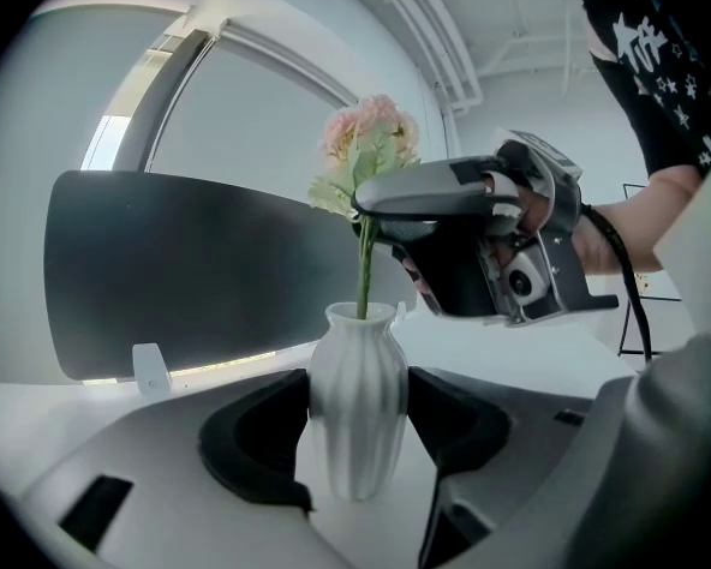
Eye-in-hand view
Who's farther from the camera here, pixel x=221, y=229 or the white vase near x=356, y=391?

Pixel x=221, y=229

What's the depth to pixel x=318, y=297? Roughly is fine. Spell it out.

Twelve inches

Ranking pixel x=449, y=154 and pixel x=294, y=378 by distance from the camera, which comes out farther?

Pixel x=449, y=154

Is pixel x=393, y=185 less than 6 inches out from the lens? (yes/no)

Yes

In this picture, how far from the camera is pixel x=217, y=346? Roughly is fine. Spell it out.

Eight inches

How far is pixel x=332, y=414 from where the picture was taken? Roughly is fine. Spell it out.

Three inches

